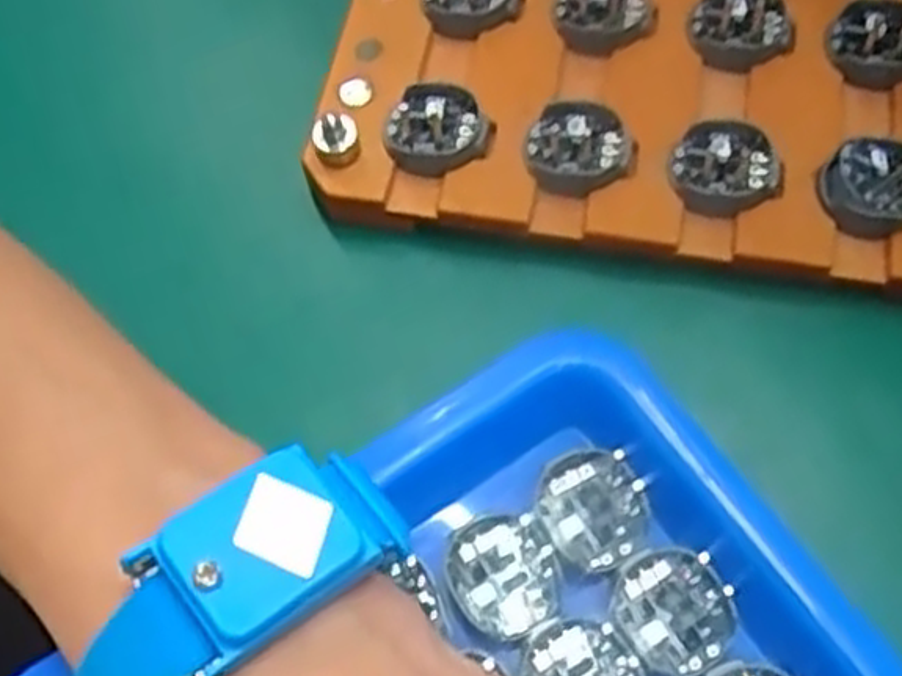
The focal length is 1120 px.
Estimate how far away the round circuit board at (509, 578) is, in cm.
25.8
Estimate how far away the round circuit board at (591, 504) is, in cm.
26.5
